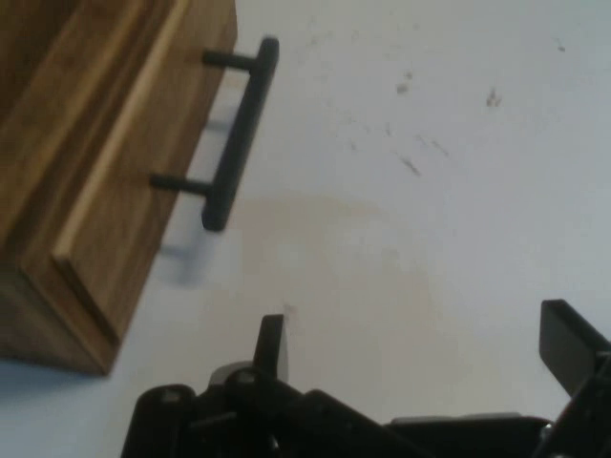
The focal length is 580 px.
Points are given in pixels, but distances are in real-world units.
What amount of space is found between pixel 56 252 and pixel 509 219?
325 mm

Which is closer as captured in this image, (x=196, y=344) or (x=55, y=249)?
(x=55, y=249)

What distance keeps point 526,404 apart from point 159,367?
235 mm

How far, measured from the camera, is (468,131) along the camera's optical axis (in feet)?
1.65

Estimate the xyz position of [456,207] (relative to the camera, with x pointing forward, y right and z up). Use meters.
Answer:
(0.456, 0.119, 0.016)

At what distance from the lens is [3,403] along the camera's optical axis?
36.4 cm

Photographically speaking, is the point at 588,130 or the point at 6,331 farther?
the point at 588,130

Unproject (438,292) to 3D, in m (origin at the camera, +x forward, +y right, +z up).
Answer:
(0.412, 0.094, -0.046)

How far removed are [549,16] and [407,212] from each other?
0.30 metres

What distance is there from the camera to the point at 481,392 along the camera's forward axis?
0.37 metres

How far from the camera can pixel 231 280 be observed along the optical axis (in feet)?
1.36

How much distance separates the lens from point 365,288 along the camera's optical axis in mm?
413

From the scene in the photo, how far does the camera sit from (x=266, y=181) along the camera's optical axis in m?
0.47

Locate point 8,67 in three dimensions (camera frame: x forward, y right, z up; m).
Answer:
(0.339, -0.173, 0.094)

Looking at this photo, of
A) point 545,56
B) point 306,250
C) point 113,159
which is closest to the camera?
point 113,159

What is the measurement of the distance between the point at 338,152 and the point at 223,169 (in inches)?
5.23

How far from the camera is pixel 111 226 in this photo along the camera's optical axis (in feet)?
1.09

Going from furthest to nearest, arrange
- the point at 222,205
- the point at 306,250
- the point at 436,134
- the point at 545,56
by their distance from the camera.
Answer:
1. the point at 545,56
2. the point at 436,134
3. the point at 306,250
4. the point at 222,205

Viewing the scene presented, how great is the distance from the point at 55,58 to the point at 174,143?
10.0 centimetres

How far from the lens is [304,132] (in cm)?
50.0

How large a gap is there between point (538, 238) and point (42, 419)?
365 millimetres

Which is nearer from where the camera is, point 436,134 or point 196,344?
point 196,344

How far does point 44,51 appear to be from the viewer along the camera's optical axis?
0.35m
